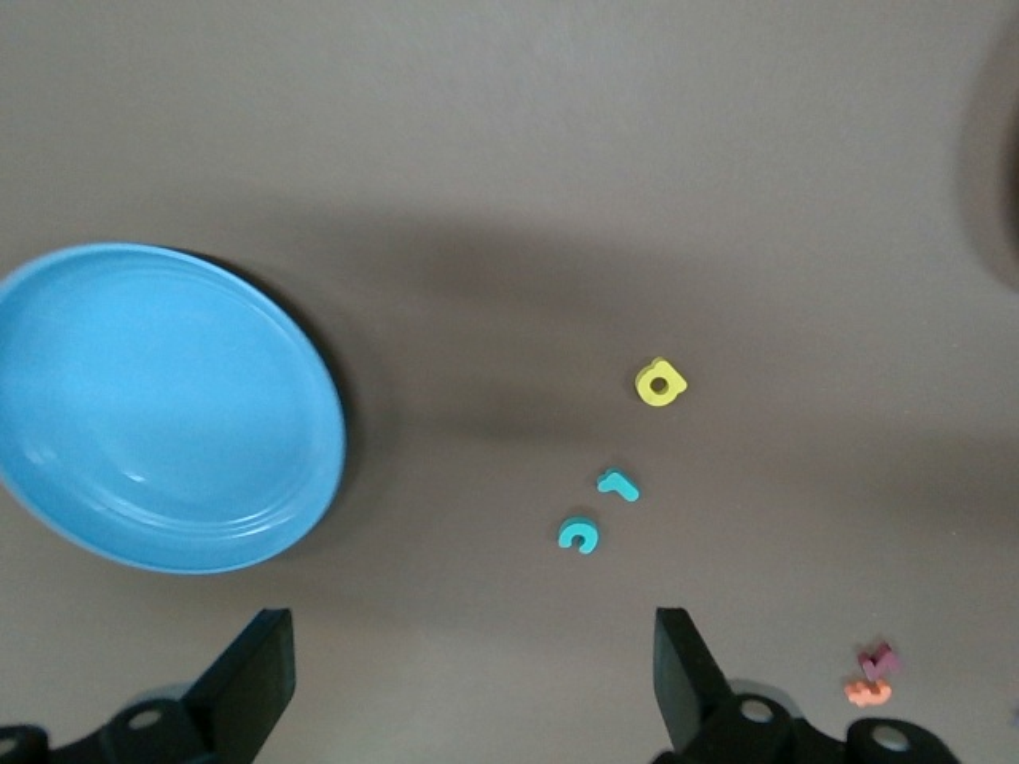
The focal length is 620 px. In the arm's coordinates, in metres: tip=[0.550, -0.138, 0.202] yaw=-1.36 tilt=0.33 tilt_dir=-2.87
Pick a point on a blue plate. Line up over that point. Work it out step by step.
Blue plate: at (175, 436)
Where the gripper would land: (486, 352)
Offset right in the image ≈ -0.185 m
Offset up in the image ≈ -0.045 m
Image right, in the arm's axes = (cos(yaw), sin(yaw)) = (cos(-1.36), sin(-1.36)) = (0.209, -0.978)
Image up, in the arm's axes = (-sin(yaw), cos(yaw)) = (0.978, 0.209)
Move = offset right × image right + offset up × image up = -0.185 × (0.209, -0.978) + (-0.045) × (0.978, 0.209) = (-0.083, 0.172) m
New position = tip + move = (0.550, -0.138) + (-0.083, 0.172) = (0.467, 0.034) m
Distance to move = √((-0.083)² + 0.172²) = 0.191 m
Lined up to begin with (within 0.02 m)? 0.191 ≥ 0.02, so no
